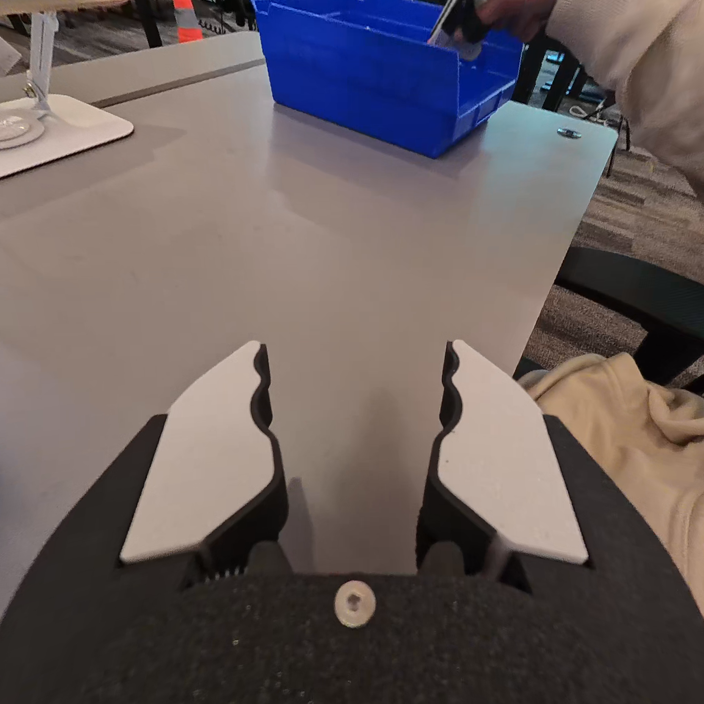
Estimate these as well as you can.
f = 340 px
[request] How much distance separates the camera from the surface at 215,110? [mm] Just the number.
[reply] 480
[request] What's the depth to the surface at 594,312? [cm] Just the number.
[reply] 135.5
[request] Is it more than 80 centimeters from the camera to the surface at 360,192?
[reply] no
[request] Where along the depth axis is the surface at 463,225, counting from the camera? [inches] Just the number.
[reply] 13.4
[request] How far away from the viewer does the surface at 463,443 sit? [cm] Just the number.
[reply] 7.9
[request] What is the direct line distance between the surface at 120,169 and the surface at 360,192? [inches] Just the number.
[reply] 9.8
